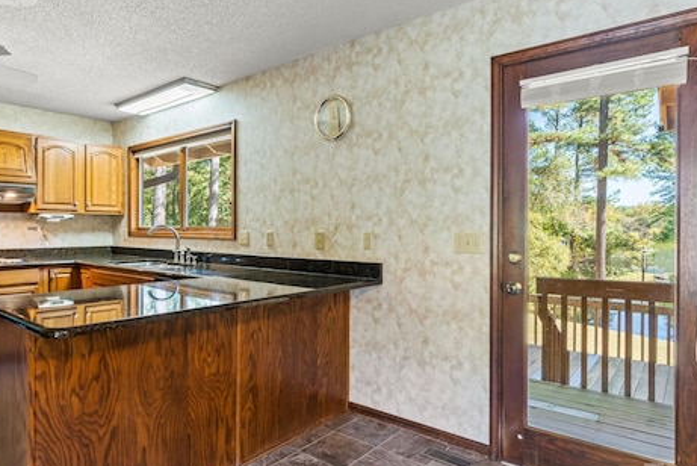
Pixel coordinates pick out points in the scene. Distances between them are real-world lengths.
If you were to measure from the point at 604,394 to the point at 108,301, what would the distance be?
227 centimetres

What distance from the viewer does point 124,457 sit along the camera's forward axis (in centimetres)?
175

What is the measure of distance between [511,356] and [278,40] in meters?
2.33

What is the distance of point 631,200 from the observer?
2113mm

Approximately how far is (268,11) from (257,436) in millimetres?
2303

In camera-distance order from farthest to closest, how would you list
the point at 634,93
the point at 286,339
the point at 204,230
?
the point at 204,230 > the point at 286,339 > the point at 634,93

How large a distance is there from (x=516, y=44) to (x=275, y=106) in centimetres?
173

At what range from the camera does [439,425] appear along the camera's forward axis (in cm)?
260

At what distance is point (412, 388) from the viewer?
8.87 ft

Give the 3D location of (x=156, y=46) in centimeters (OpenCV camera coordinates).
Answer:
(-128, -124, 291)

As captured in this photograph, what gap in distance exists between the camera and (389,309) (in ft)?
9.20

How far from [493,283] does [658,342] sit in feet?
2.33

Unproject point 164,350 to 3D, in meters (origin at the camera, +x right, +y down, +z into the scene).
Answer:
(-0.79, 0.50, 1.89)

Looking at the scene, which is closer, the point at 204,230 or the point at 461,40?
the point at 461,40

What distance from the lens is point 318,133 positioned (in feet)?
10.2

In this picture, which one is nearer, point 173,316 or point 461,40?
point 173,316

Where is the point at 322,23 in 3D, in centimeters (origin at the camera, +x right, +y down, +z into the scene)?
(-16, -125, 269)

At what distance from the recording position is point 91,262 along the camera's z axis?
4.07 m

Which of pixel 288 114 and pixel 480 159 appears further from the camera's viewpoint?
pixel 288 114

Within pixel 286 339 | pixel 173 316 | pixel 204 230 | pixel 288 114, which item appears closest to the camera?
pixel 173 316

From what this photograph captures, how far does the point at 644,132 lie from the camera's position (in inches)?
81.5

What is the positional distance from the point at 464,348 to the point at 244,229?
1957 millimetres

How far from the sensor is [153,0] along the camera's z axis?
233 cm
